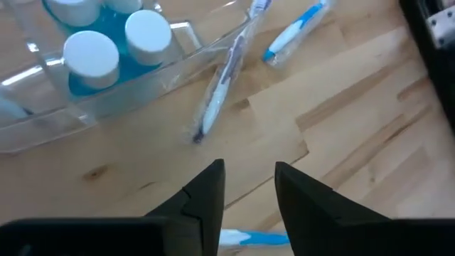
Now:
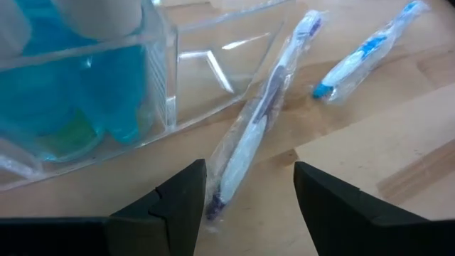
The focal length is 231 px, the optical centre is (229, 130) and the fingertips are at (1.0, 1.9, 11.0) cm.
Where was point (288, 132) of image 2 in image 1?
[243, 87]
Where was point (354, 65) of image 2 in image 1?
[293, 33]
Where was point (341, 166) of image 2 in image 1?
[276, 107]
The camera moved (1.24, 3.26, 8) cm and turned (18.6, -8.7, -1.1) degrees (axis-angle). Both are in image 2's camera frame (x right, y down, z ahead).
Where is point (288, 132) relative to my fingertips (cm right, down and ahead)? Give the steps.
Same point in image 1: (243, 87)
Lens distortion: small
Corrected for the turn = (243, 87) rotated by (-18.6, 8.7, 1.1) degrees = (279, 163)
Parallax in y = 163 - 132 = 31 px
Pixels from centre = 163 - 130 = 33 px
Depth = (focal length * move down - pixels from centre * move ahead) / parallax = (231 * 3.26 - 33 * 8) / 31 = (753.06 - 264) / 31 = 489.06 / 31 = 15.8 cm
Right of the camera = (x - centre x) * depth / focal length = (288 - 229) * 15.8 / 231 = 4.0 cm
Down from the camera = (y - centre y) * depth / focal length = (132 - 130) * 15.8 / 231 = 0.1 cm
Offset = (right, down, depth) - fingertips = (4.0, 0.1, 15.8) - (1.0, 1.9, 11.0) = (3.0, -1.8, 4.8) cm
Between the fingers? no
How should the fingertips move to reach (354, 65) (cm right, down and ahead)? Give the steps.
Same point in image 1: (293, 33)
Lens distortion: small
Corrected for the turn = (293, 33) rotated by (-18.6, 8.7, 1.1) degrees = (327, 112)
Parallax in y = 112 - 65 = 47 px
Pixels from centre = 112 - 130 = -18 px
Depth = (focal length * move down - pixels from centre * move ahead) / parallax = (231 * 3.26 - (-18) * 8) / 47 = (753.06 - (-144)) / 47 = 897.06 / 47 = 19.1 cm
Right of the camera = (x - centre x) * depth / focal length = (354 - 229) * 19.1 / 231 = 10.3 cm
Down from the camera = (y - centre y) * depth / focal length = (65 - 130) * 19.1 / 231 = -5.4 cm
Offset = (right, down, depth) - fingertips = (10.3, -5.4, 19.1) - (1.0, 1.9, 11.0) = (9.3, -7.3, 8.1) cm
Between the fingers? no
